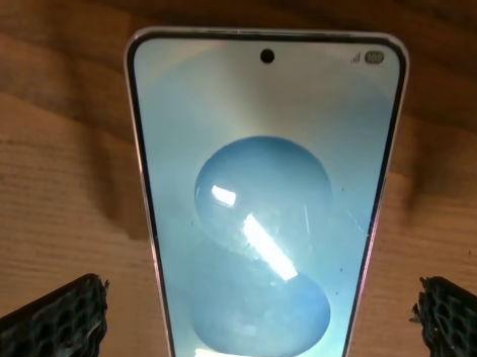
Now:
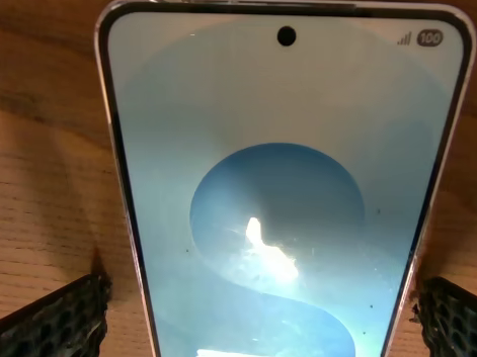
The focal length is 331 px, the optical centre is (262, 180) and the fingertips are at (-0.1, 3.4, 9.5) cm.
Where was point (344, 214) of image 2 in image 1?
[316, 194]
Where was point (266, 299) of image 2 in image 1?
[256, 265]
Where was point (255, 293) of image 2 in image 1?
[247, 259]
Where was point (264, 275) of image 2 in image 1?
[254, 243]
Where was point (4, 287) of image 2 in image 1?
[41, 257]
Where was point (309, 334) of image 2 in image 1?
[291, 295]
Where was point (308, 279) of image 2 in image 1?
[289, 247]
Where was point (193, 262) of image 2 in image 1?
[197, 233]
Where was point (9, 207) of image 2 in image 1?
[49, 189]
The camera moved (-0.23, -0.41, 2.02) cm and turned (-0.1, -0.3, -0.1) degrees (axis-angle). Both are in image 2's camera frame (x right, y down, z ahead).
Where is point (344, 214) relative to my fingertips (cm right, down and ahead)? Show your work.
Same point in image 1: (316, 194)
Lens distortion: small
With the camera's turn undone = (316, 194) rotated by (0.1, 0.3, 0.1) degrees = (318, 194)
Shift in x = 318 − 344 = -26 px
Pixels from centre = 318 − 262 = 56 px
Depth = (focal length × move right − pixels from centre × move ahead) ÷ shift = (331 × (-0.23) − 56 × 2.02) ÷ (-26) = (-76.13 − 113.12) ÷ (-26) = -189.25 ÷ (-26) = 7.3 cm
Right of the camera = (x − centre x) × depth ÷ focal length = (344 − 262) × 7.3 ÷ 331 = 1.8 cm
Down from the camera = (y − centre y) × depth ÷ focal length = (214 − 180) × 7.3 ÷ 331 = 0.7 cm
Offset = (right, down, depth) − fingertips = (1.8, 0.7, 7.3) − (-0.1, 3.4, 9.5) = (1.9, -2.7, -2.2) cm
Would the fingertips close on that exact spot? no
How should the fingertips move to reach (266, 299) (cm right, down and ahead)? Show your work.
Same point in image 1: (256, 265)
Lens distortion: small
With the camera's turn undone = (256, 265) rotated by (0.1, 0.3, 0.1) degrees = (258, 264)
Shift in y = 264 − 299 = -35 px
Pixels from centre = 264 − 180 = 84 px
Depth = (focal length × move down − pixels from centre × move ahead) ÷ shift = (331 × (-0.41) − 84 × 2.02) ÷ (-35) = (-135.71 − 169.68) ÷ (-35) = -305.39 ÷ (-35) = 8.7 cm
Right of the camera = (x − centre x) × depth ÷ focal length = (266 − 262) × 8.7 ÷ 331 = 0.1 cm
Down from the camera = (y − centre y) × depth ÷ focal length = (299 − 180) × 8.7 ÷ 331 = 3.1 cm
Offset = (right, down, depth) − fingertips = (0.1, 3.1, 8.7) − (-0.1, 3.4, 9.5) = (0.2, -0.3, -0.8) cm
Would the fingertips close on that exact spot? yes
